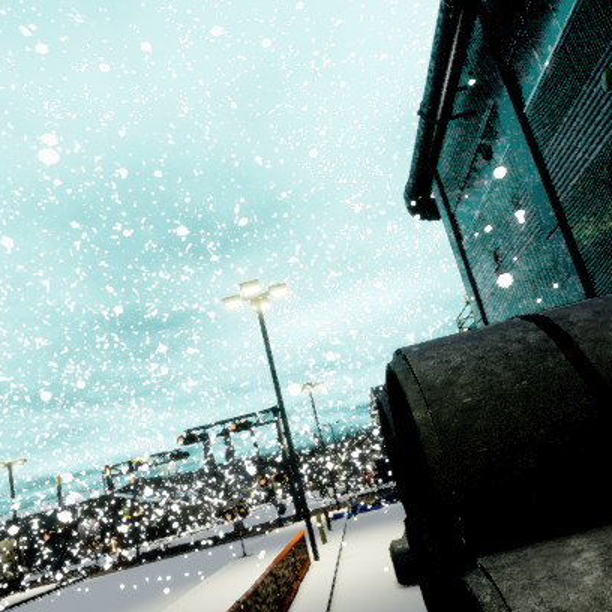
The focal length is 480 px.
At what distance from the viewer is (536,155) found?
44.0 ft

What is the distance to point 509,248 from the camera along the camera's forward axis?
654 inches

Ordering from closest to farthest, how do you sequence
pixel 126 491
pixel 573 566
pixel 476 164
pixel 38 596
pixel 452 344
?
pixel 573 566
pixel 452 344
pixel 476 164
pixel 38 596
pixel 126 491

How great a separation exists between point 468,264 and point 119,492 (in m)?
68.7

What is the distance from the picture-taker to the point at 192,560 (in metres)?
28.6

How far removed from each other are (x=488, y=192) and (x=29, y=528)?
77.7 meters

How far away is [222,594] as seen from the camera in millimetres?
13611

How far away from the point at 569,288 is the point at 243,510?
17075 millimetres

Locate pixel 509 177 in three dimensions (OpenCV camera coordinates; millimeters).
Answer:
(6490, -3963, 15597)

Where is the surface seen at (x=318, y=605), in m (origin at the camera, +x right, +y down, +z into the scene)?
(0.27, 6.49, 9.60)

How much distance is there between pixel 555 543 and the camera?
2.89 m

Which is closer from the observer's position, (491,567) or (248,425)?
(491,567)

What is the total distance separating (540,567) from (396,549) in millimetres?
8511

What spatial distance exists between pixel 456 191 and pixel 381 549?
14.6 m

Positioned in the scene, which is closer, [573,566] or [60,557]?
[573,566]

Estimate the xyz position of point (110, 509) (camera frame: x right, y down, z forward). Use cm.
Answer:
(-1893, 1987, 4538)

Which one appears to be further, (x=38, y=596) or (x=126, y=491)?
(x=126, y=491)

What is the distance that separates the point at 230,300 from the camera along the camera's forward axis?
1828cm

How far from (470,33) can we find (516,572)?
15234mm

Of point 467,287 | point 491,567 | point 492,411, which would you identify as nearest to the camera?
point 491,567

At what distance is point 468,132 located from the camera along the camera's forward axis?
59.6 feet

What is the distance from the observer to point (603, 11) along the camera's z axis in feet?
33.1

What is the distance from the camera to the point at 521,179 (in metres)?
14.8
